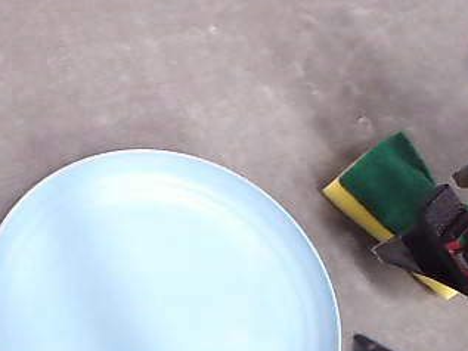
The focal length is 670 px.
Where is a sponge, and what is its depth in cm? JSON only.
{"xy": [383, 189], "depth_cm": 43.8}
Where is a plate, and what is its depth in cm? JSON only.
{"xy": [160, 320], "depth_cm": 38.6}
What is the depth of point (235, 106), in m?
0.49
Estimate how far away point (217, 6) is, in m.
0.54
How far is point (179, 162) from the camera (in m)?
0.42
